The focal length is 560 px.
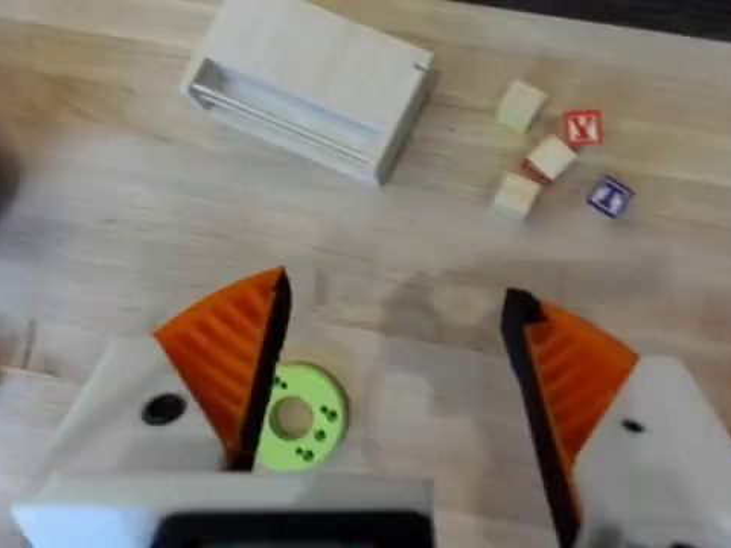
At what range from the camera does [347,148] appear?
486 mm

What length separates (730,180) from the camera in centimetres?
46.7

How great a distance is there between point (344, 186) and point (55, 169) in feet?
0.897

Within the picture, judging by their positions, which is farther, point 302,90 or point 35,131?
point 35,131

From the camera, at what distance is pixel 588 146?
0.483m

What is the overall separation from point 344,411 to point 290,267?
0.135 meters

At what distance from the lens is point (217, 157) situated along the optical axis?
1.700ft

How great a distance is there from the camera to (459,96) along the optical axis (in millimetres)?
499

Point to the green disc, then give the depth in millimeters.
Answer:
[297, 419], 478 millimeters

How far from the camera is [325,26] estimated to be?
0.464 meters

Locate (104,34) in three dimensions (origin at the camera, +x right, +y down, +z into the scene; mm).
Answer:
(-250, -231, 543)

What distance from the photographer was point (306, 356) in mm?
491

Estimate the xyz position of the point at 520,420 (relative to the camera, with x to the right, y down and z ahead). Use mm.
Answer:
(131, 124, 467)

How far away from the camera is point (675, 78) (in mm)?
480

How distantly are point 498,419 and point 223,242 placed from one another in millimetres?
288

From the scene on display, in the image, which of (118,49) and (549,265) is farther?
(118,49)

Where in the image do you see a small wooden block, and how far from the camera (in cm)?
(582, 128), 45.4 cm

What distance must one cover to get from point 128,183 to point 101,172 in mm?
29
